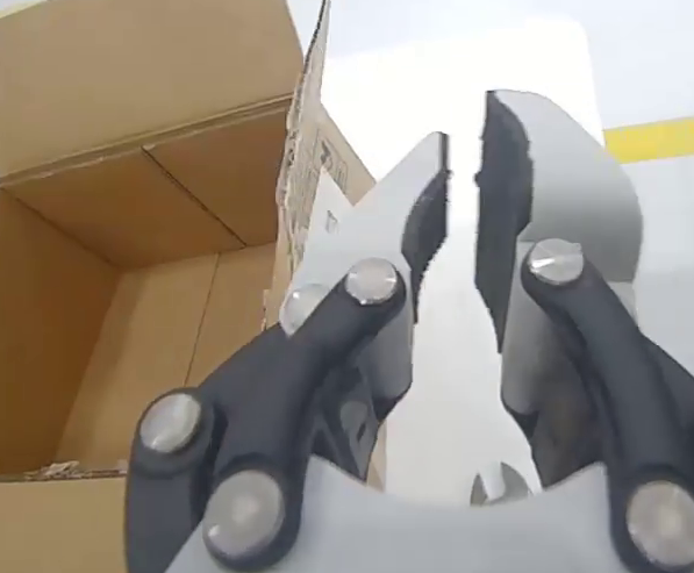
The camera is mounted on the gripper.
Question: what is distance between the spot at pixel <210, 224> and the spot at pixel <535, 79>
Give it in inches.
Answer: It's about 13.2 inches.

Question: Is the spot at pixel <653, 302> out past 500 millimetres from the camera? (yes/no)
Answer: Yes.

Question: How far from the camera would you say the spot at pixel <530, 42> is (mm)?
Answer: Roughly 534 millimetres from the viewpoint.

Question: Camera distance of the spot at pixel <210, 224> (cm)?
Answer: 54.0 centimetres, roughly.

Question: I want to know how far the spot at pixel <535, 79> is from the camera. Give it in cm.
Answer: Around 51.1 centimetres.

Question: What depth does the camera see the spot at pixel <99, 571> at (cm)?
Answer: Somewhere near 27.5 centimetres.

